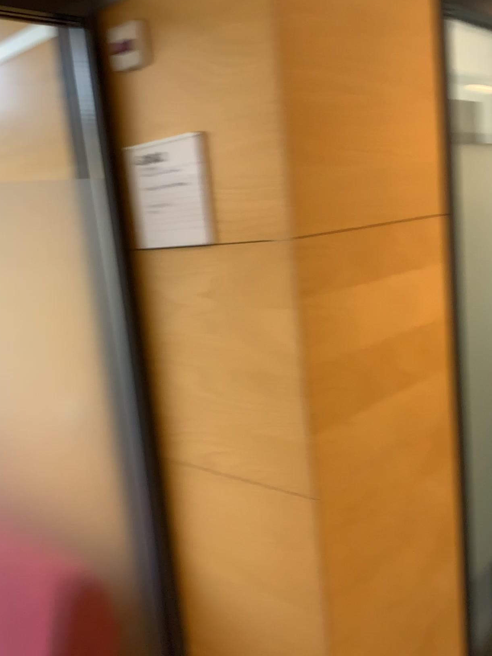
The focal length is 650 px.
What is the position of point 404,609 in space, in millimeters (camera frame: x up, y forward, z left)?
(-677, 1551, -379)

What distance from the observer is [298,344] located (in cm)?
120

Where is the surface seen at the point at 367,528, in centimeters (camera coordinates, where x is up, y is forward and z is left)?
(-44, 141, -27)

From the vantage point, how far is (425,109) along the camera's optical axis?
1.53 m

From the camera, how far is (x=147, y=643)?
160 centimetres

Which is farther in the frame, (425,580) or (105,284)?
(425,580)

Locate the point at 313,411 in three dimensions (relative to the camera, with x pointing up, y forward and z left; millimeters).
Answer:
(-159, 1241, -129)

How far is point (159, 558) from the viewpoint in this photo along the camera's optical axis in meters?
1.60

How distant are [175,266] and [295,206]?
0.32 m

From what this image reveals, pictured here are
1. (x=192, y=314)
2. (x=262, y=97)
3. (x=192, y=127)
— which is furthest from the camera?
(x=192, y=314)

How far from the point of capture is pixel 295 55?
3.78ft

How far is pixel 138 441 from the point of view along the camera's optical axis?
1.53 meters

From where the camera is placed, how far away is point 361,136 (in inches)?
52.3

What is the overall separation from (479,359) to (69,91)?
1.28 m

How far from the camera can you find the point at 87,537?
146 centimetres

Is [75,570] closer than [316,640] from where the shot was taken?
No

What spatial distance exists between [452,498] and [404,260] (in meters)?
0.65

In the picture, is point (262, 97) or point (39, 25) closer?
point (262, 97)

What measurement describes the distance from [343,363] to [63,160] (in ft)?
2.67

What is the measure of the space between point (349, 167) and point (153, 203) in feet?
1.35

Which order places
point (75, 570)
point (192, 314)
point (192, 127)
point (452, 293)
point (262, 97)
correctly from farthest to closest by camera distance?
1. point (452, 293)
2. point (75, 570)
3. point (192, 314)
4. point (192, 127)
5. point (262, 97)

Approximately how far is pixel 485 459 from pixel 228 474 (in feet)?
2.90

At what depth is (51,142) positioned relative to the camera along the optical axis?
1.58 m
